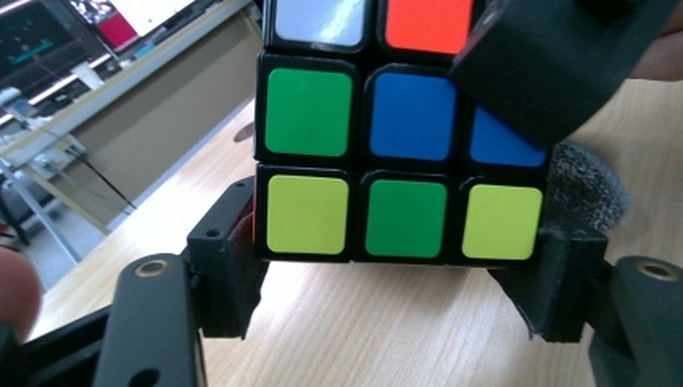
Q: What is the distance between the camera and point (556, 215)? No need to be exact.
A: 8 cm
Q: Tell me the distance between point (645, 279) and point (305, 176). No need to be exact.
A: 7 cm
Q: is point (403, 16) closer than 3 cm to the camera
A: No
